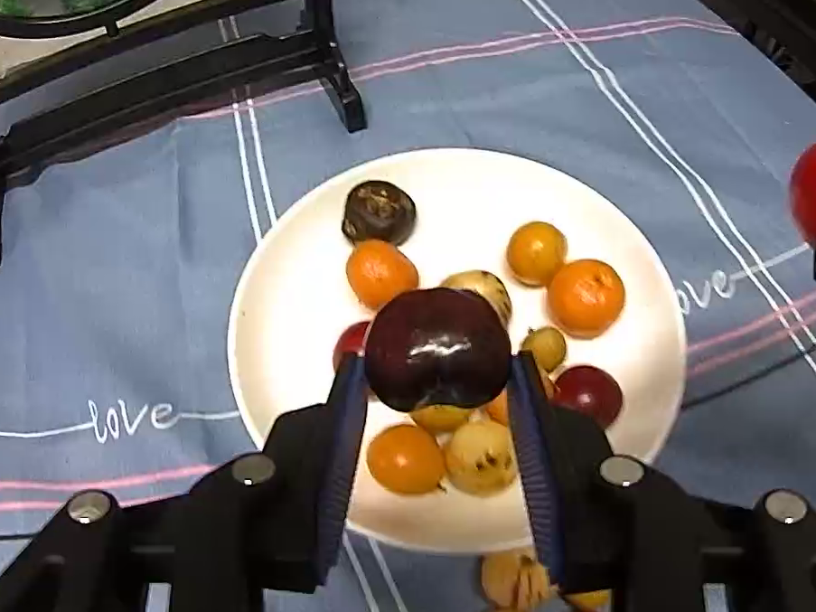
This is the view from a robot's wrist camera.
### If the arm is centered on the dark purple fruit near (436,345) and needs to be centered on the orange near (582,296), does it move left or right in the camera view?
right

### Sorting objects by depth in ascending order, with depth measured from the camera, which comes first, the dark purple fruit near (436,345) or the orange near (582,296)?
the dark purple fruit

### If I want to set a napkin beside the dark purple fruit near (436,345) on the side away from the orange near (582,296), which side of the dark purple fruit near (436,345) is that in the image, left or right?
left

